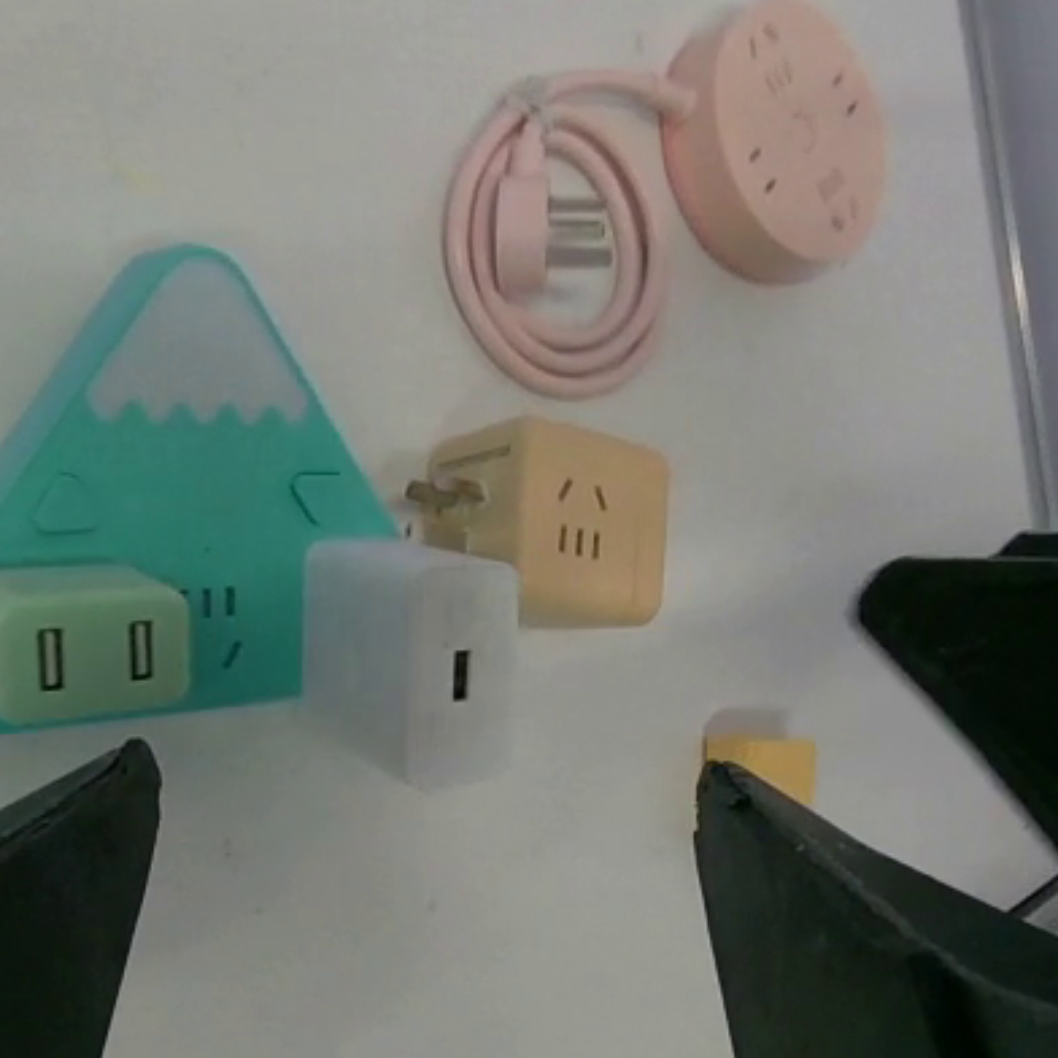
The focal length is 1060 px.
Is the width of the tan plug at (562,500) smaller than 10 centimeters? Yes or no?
Yes
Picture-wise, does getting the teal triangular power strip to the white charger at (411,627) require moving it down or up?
down
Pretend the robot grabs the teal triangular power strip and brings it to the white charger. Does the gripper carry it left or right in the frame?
right
